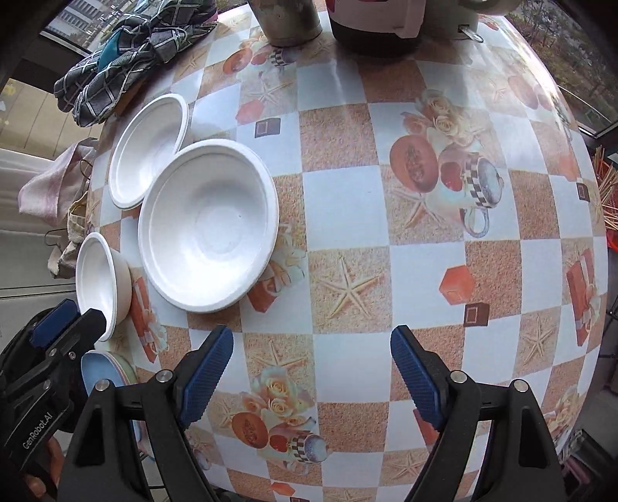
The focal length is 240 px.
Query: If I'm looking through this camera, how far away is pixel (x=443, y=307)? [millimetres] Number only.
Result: 164
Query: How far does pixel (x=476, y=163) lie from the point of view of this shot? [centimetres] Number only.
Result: 15.5
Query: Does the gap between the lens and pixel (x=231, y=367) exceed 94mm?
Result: yes
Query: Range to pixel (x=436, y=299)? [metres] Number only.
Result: 0.165
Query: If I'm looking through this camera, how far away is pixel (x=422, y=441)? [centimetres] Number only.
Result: 16.3
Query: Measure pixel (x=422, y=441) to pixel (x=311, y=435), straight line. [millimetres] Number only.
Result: 109
